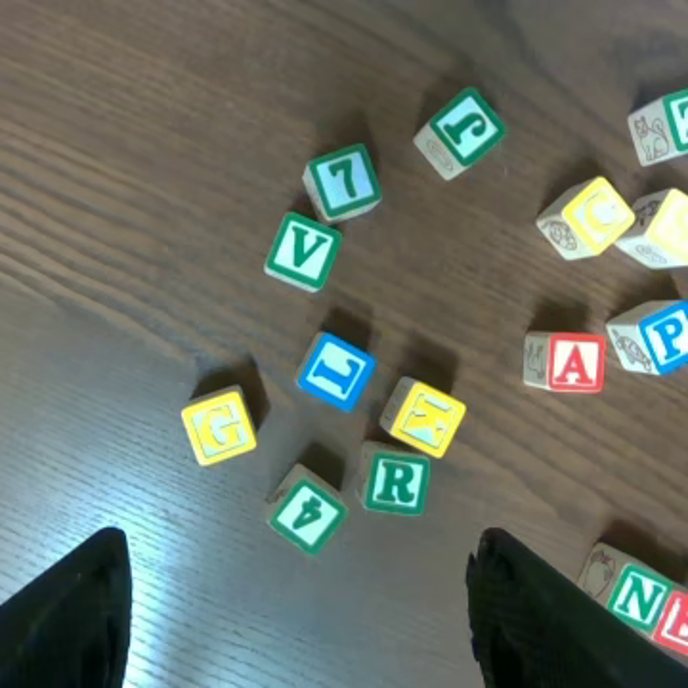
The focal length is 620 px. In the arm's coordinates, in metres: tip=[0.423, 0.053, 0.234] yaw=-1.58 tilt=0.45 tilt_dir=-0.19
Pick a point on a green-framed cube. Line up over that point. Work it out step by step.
Green-framed cube: pixel (304, 249)
Going straight down, the gripper lands at: (252, 402)
Error right in the picture ≈ 0.024 m
Error up in the picture ≈ 0.078 m
Picture right, in the arm's axes = (cos(yaw), sin(yaw)) = (cos(-1.58), sin(-1.58)) = (-0.009, -1.000)
Picture up, in the arm's axes = (-sin(yaw), cos(yaw)) = (1.000, -0.009)
Move = error right × picture right + error up × picture up = 0.024 × (-0.009, -1.000) + 0.078 × (1.000, -0.009) = (0.078, -0.025) m
Goal = tip + move = (0.423, 0.053) + (0.078, -0.025) = (0.501, 0.028) m
Length of the move = √(0.078² + (-0.025)²) = 0.082 m
Lined up to begin with (within 0.02 m)? 0.082 ≥ 0.02, so no
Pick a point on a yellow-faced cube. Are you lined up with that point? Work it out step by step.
Yellow-faced cube: pixel (216, 419)
Going straight down, the gripper lands at: (252, 402)
Error right in the picture ≈ -0.018 m
Error up in the picture ≈ -0.005 m
Picture right, in the arm's axes = (cos(yaw), sin(yaw)) = (cos(-1.58), sin(-1.58)) = (-0.009, -1.000)
Picture up, in the arm's axes = (-sin(yaw), cos(yaw)) = (1.000, -0.009)
Move = error right × picture right + error up × picture up = -0.018 × (-0.009, -1.000) + (-0.005) × (1.000, -0.009) = (-0.005, 0.018) m
Goal = tip + move = (0.423, 0.053) + (-0.005, 0.018) = (0.418, 0.071) m
Length of the move = √((-0.005)² + 0.018²) = 0.019 m
Lined up (within 0.02 m)? 0.019 < 0.02, so yes
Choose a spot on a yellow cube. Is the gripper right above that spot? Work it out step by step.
Yellow cube: pixel (666, 237)
Going straight down, the gripper lands at: (252, 402)
Error right in the picture ≈ 0.209 m
Error up in the picture ≈ 0.089 m
Picture right, in the arm's axes = (cos(yaw), sin(yaw)) = (cos(-1.58), sin(-1.58)) = (-0.009, -1.000)
Picture up, in the arm's axes = (-sin(yaw), cos(yaw)) = (1.000, -0.009)
Move = error right × picture right + error up × picture up = 0.209 × (-0.009, -1.000) + 0.089 × (1.000, -0.009) = (0.087, -0.210) m
Goal = tip + move = (0.423, 0.053) + (0.087, -0.210) = (0.510, -0.157) m
Length of the move = √(0.087² + (-0.210)²) = 0.227 m
Lined up (within 0.02 m)? 0.227 ≥ 0.02, so no
